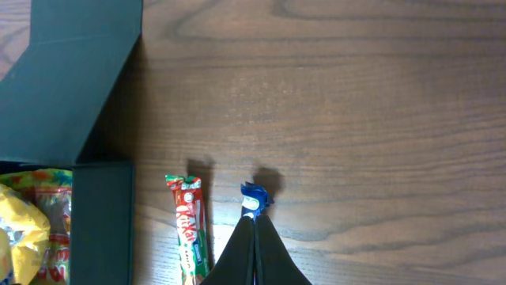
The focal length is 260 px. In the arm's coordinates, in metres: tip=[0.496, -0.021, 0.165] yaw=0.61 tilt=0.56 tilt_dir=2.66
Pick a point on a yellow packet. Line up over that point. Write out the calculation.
Yellow packet: at (24, 222)
Going straight down, the gripper lands at: (299, 186)
Error right in the picture ≈ -0.302 m
Error up in the picture ≈ -0.044 m
Picture right, in the arm's axes = (cos(yaw), sin(yaw)) = (cos(0.61), sin(0.61)) = (0.820, 0.573)
Picture up, in the arm's axes = (-sin(yaw), cos(yaw)) = (-0.573, 0.820)
Move = error right × picture right + error up × picture up = -0.302 × (0.820, 0.573) + (-0.044) × (-0.573, 0.820) = (-0.222, -0.209) m
New position = tip + move = (0.496, -0.021) + (-0.222, -0.209) = (0.274, -0.230) m
Distance to move = √((-0.222)² + (-0.209)²) = 0.305 m
Lined up before moving (within 0.02 m)? 0.305 ≥ 0.02, so no
